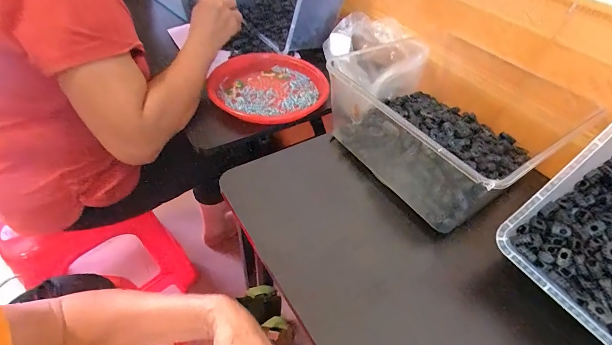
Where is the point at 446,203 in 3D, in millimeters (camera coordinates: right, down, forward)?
(193, 42, 436)

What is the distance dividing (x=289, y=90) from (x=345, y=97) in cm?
16.5

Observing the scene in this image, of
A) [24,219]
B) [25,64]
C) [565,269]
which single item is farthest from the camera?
[24,219]

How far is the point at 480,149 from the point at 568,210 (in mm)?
143

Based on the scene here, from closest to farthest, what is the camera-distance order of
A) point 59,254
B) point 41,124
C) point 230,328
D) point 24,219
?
point 230,328 < point 41,124 < point 24,219 < point 59,254

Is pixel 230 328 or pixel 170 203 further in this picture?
pixel 170 203

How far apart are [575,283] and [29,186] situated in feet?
2.77

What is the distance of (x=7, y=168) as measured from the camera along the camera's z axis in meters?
0.56

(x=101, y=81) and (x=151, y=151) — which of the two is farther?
(x=151, y=151)

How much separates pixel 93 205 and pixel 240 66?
0.43 metres

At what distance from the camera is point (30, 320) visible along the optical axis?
1.024 ft

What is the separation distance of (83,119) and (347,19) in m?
0.57

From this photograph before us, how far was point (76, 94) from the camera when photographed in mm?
494

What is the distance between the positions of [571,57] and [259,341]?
2.029 ft

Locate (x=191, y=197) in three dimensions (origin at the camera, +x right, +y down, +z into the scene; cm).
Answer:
(-42.8, 9.3, 118.7)

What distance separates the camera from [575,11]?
1.539ft

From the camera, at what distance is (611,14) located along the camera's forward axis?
1.472 feet

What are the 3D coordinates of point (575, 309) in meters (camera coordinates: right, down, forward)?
(0.281, 0.143, 0.332)

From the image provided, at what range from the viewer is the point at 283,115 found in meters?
0.60

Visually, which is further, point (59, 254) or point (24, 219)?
point (59, 254)

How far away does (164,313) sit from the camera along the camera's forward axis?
0.33m

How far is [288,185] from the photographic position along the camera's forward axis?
572 mm

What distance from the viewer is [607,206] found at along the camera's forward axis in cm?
38.2
